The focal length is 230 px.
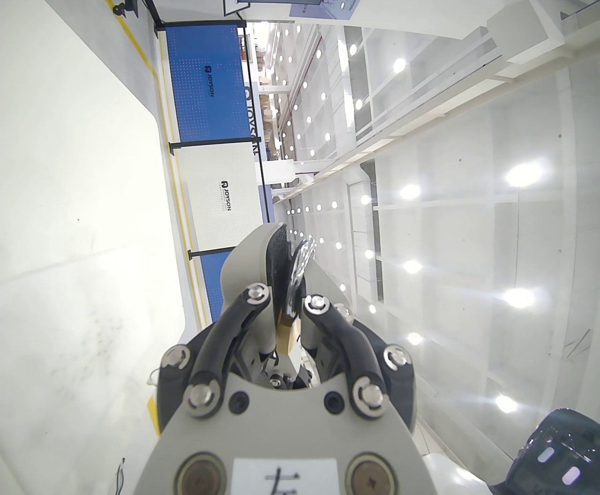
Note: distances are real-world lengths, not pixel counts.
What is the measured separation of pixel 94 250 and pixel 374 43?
6.922 meters

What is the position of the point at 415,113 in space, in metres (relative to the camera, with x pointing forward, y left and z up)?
(4.286, -2.429, 2.636)

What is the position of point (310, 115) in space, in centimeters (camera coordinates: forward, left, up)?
(776.2, -63.5, 462.0)

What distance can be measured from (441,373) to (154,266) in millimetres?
6444

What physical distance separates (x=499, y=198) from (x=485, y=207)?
10.35 inches

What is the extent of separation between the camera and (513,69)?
291.5cm

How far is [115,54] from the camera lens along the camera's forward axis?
158.8cm

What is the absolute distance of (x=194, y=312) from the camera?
118.34 inches

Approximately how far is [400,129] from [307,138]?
4.193 m

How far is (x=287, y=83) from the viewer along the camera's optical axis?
7.769 m

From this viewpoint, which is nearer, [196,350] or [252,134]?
[196,350]

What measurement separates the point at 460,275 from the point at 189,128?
17.730ft

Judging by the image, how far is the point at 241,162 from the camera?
285.8cm

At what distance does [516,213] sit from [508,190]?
42.7cm

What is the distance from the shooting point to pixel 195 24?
2514mm

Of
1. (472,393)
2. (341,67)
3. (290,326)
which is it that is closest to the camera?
(290,326)

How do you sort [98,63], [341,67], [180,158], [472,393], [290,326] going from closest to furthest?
1. [290,326]
2. [98,63]
3. [180,158]
4. [472,393]
5. [341,67]

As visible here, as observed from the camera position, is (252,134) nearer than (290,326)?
No

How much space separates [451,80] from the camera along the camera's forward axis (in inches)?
147.18

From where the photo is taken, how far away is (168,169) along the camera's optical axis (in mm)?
2666

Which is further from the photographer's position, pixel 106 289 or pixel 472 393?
pixel 472 393

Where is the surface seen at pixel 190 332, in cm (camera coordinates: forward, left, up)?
(272.1, 125.5, -104.4)

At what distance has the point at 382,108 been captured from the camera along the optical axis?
5164 millimetres
